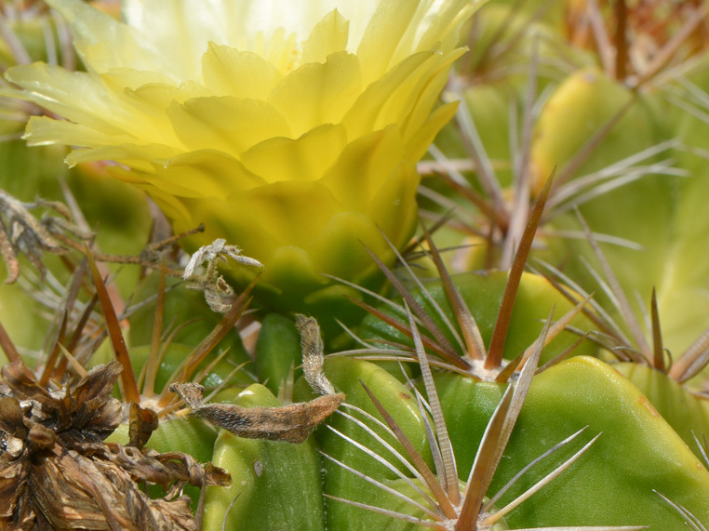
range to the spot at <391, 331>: 16.6 cm
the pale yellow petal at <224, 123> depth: 15.0 cm
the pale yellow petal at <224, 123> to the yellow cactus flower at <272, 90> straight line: 0.5 cm
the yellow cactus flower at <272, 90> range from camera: 15.1 cm
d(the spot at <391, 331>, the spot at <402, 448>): 1.6 cm
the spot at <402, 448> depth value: 15.4 cm
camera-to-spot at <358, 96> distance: 15.2 cm
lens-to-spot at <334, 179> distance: 15.9 cm
